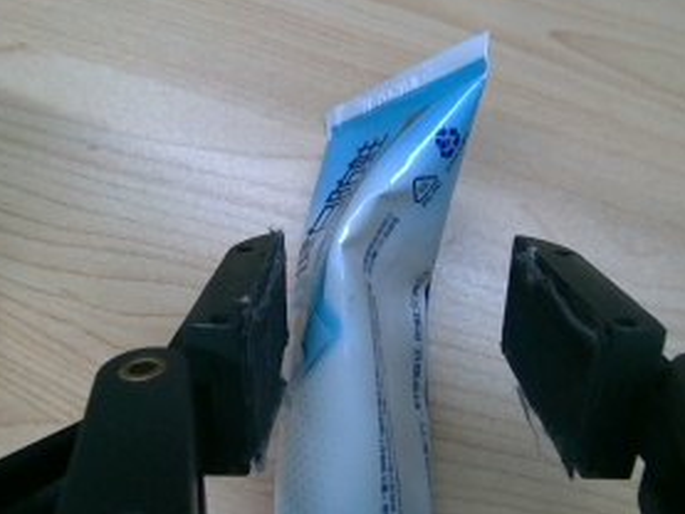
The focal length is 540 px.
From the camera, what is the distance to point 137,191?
152mm

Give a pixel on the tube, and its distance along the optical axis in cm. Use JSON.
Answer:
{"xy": [391, 196], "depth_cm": 10.4}

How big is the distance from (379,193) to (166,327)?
0.238 ft

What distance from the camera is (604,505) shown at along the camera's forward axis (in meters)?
0.131

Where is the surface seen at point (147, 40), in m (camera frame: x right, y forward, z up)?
(-0.060, 0.167, 0.067)

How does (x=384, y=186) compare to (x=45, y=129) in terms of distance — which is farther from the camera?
(x=45, y=129)

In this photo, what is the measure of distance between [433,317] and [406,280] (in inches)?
1.67

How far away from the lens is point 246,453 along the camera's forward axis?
7.7 cm

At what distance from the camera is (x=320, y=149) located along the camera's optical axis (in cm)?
15.7

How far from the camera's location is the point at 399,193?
0.347ft

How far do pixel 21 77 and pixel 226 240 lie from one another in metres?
0.082

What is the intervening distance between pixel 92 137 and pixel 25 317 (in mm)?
54

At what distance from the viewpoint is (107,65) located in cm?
16.4

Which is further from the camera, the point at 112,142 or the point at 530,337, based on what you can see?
the point at 112,142

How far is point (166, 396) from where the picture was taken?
6.4 centimetres

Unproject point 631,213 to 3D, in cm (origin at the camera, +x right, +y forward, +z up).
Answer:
(8.4, 15.4, 1.3)

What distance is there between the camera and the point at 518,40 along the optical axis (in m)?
0.170

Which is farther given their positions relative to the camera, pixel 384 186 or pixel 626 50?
pixel 626 50
